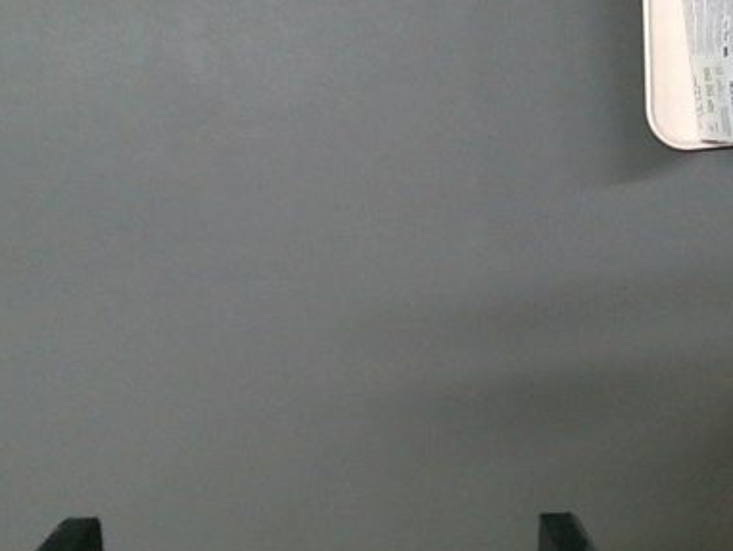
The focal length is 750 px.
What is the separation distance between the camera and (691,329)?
0.626 meters

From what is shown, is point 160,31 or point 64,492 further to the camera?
point 64,492

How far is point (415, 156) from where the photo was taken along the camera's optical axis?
1.973 ft

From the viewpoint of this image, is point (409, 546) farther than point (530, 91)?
Yes

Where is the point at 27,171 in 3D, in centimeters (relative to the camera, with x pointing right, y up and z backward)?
(-27.8, 8.5, -61.1)

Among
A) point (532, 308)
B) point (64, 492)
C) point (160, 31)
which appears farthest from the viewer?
point (64, 492)

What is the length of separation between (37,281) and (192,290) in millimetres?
133

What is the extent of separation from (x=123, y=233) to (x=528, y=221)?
0.335 meters

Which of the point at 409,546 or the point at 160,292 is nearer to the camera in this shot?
the point at 160,292

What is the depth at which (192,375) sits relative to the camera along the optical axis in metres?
0.646

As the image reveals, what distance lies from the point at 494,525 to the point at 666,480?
15.8 cm

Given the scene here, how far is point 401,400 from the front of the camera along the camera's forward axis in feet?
2.120

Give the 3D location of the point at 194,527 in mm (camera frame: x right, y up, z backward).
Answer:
(-157, -230, -678)

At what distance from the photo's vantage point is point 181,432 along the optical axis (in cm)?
65.8

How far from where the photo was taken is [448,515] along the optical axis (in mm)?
669

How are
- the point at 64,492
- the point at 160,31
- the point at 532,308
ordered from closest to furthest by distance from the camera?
1. the point at 160,31
2. the point at 532,308
3. the point at 64,492

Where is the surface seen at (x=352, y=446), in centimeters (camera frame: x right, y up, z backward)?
(-1.3, -15.1, -65.7)

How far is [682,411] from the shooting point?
2.107 feet

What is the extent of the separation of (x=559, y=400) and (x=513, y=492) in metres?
0.095

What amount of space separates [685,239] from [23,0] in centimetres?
56.3

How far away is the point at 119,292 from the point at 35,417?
5.60 inches

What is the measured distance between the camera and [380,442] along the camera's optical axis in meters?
0.655

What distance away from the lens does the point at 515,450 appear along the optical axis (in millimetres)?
654
